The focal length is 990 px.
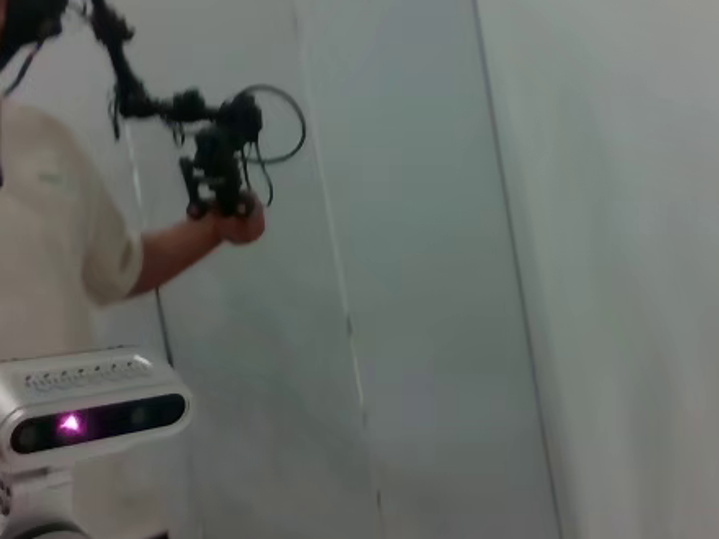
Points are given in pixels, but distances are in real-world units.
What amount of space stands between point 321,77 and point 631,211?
753 mm

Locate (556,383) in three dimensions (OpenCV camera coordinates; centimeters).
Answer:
(36.3, 21.0, 180.8)

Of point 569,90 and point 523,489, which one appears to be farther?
point 523,489

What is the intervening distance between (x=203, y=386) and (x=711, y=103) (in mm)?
1072

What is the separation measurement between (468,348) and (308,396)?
1.048 ft

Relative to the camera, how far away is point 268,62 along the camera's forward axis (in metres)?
1.919

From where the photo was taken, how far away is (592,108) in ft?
4.916

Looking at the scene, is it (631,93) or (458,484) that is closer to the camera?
(631,93)

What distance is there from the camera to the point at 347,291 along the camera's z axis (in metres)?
1.890

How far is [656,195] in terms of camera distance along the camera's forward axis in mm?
1327

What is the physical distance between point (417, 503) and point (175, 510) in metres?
0.446

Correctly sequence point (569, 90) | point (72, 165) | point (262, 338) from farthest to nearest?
point (262, 338), point (569, 90), point (72, 165)

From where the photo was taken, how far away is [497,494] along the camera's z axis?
6.184 feet

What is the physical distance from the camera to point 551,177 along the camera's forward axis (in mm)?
1701

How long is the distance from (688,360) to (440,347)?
2.154 feet

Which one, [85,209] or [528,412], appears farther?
[528,412]

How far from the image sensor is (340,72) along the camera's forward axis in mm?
1933

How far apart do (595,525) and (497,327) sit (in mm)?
411

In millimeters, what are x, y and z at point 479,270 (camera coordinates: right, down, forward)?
(233, 2, 1910)

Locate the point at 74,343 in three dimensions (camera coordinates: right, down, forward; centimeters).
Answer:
(-35.3, 9.3, 125.7)

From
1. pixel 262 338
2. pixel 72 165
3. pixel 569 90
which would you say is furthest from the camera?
pixel 262 338

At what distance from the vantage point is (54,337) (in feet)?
4.040

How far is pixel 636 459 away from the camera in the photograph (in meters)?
1.510
